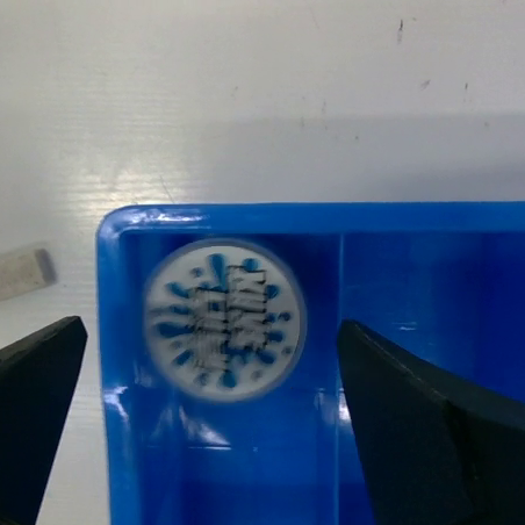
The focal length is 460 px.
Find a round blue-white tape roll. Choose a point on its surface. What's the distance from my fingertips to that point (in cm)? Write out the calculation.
Where the fingertips would meet: pixel (208, 330), depth ~ 14.9 cm
Round blue-white tape roll: pixel (224, 316), depth ~ 17.2 cm
Forward = object depth - fingertip depth = 17.2 - 14.9 = 2.3 cm
Right of the fingertips ~ 0.5 cm
Down from the fingertips ~ -0.2 cm
Distance = sqrt(forward**2 + right**2 + down**2) = sqrt(2.3**2 + 0.5**2 + (-0.2)**2) = 2.4 cm
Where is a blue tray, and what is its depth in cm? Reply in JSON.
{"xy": [475, 286], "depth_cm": 23.3}
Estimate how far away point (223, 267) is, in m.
0.17
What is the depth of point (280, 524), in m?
0.26
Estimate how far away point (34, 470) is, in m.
0.12
